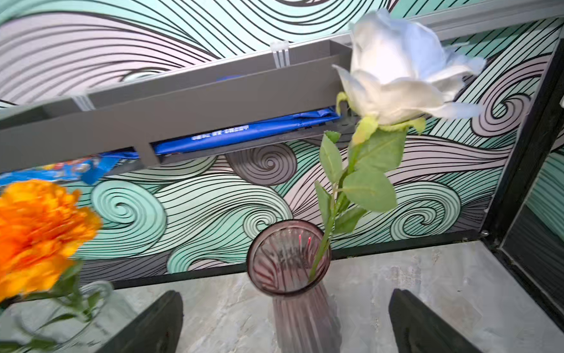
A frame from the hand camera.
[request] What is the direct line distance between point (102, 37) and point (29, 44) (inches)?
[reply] About 4.0 in
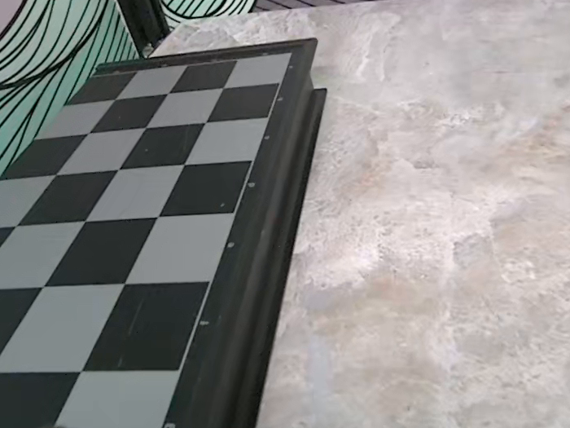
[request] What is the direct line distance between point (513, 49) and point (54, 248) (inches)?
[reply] About 11.8 in
